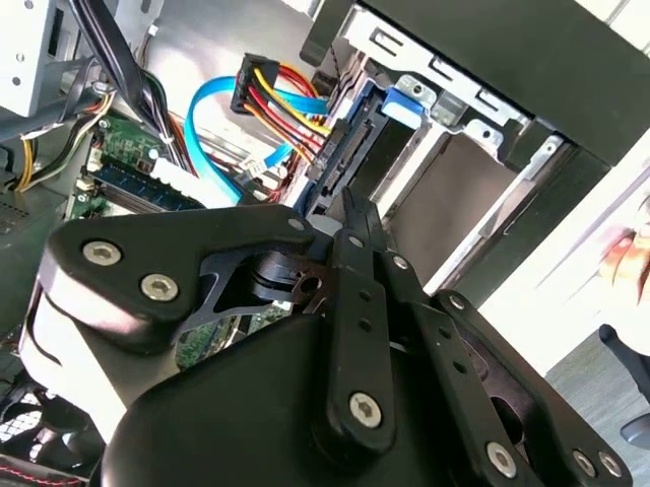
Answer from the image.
Operator: I want to know how far the surface at column 250, row 45 is from the camera. Report lengths in cm.
Robot: Around 29.7 centimeters
Operator: Using depth, how far is the surface at column 614, row 298 from the surface at column 250, row 45? Report lengths in cm.
Robot: Around 39.6 centimeters
Operator: Let me know the depth of the surface at column 254, row 119. Report lengths in cm.
Robot: Around 32.3 centimeters
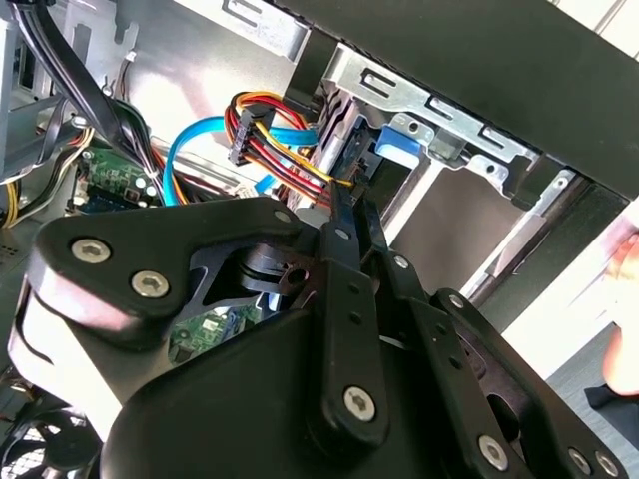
Operator: I want to know how far the surface at column 355, row 22 is from the camera. Report lengths in cm.
Robot: Around 11.6 centimeters
Operator: Using depth, how far is the surface at column 401, row 345 from the surface at column 481, row 377? Report lengths in cm.
Robot: Around 2.6 centimeters
Operator: Let me know the depth of the surface at column 436, row 217. Report lengths in cm.
Robot: Around 26.8 centimeters
